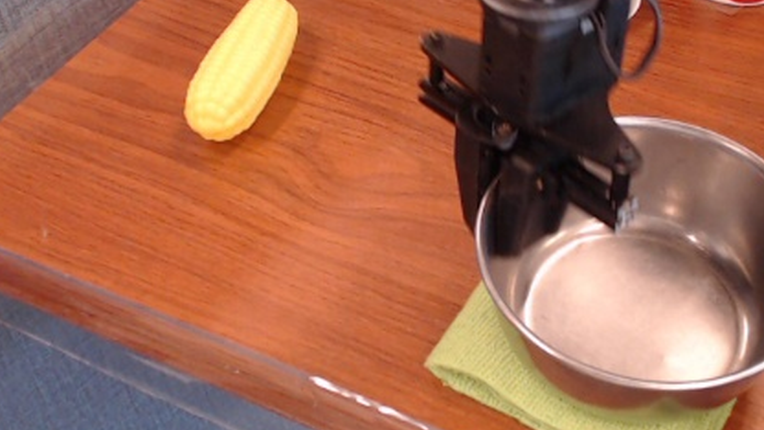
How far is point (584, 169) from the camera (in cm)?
38.3
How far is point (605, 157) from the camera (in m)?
0.359
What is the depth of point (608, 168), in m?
0.358
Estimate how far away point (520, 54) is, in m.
0.360
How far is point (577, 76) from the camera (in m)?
0.375
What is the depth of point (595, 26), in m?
0.368
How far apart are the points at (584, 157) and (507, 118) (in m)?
0.031
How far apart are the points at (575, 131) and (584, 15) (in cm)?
3.8
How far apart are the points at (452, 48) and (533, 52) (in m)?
0.059
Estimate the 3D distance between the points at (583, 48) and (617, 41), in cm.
1.8
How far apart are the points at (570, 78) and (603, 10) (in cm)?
2.5
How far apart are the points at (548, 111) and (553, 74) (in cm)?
1.4
